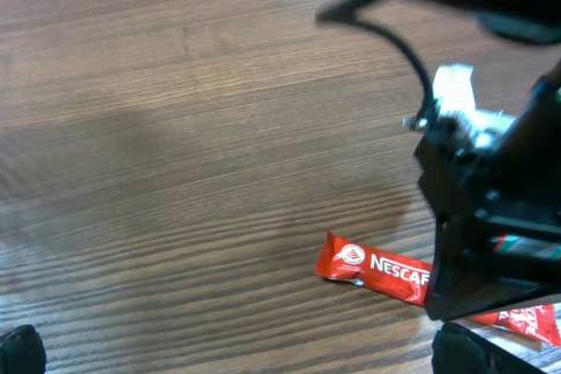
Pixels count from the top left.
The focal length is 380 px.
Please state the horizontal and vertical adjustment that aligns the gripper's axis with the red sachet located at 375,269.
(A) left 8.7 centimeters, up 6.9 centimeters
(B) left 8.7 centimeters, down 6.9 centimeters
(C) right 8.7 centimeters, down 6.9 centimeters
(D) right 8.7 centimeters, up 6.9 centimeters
(C)
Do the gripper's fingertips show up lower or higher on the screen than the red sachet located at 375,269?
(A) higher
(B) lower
(B)
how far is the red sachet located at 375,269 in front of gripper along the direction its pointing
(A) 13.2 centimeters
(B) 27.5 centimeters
(A)
